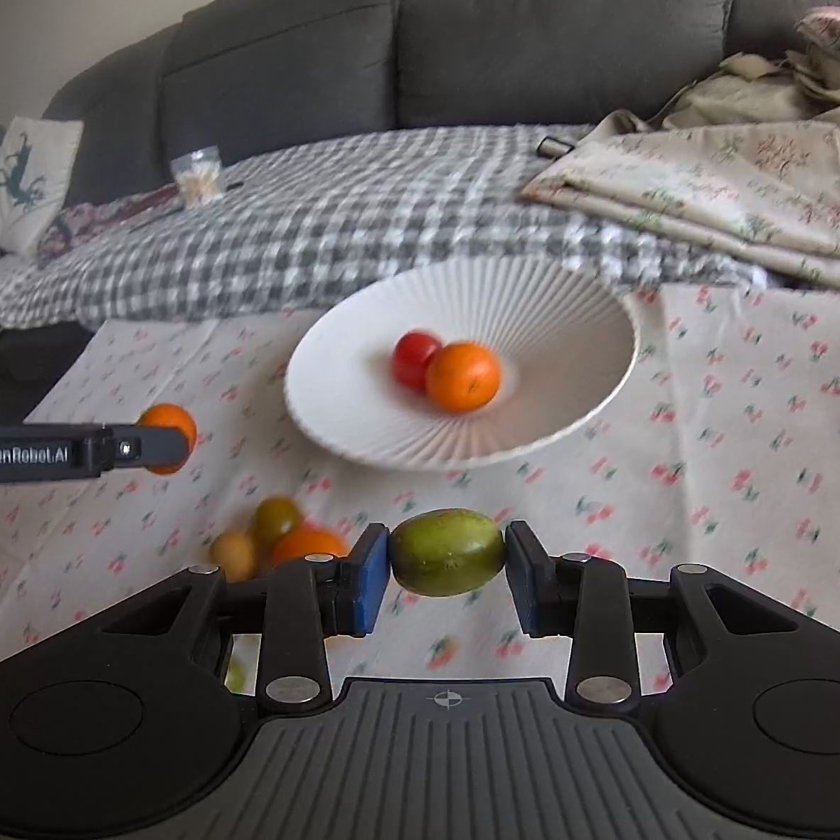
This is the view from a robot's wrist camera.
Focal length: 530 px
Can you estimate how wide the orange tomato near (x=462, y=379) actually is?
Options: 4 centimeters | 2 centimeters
4 centimeters
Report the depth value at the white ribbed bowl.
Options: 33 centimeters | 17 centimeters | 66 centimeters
33 centimeters
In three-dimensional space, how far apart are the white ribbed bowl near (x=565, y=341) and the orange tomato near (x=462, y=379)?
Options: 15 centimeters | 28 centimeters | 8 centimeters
8 centimeters
